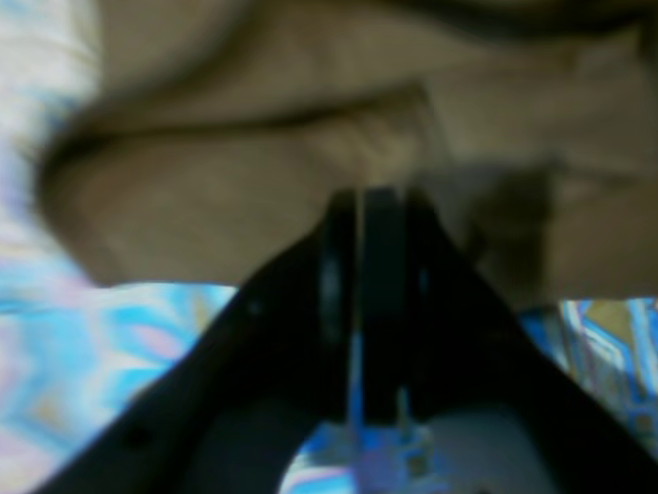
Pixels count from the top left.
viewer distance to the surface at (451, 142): 168 mm
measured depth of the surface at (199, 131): 172 mm
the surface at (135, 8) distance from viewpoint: 168 mm
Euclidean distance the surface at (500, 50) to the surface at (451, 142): 31 mm
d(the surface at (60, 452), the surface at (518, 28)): 195 mm
